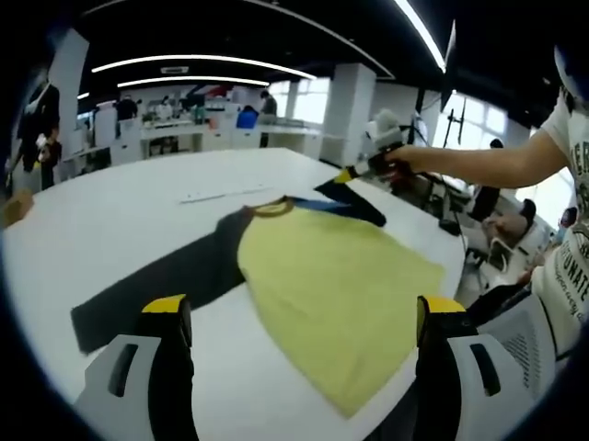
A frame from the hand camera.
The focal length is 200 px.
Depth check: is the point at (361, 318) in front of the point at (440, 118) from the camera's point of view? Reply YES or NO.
YES

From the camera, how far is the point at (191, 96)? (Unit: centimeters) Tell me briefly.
About 438.8 centimetres from the camera.

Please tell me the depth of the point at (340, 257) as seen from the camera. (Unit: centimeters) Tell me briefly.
35.1 centimetres from the camera.

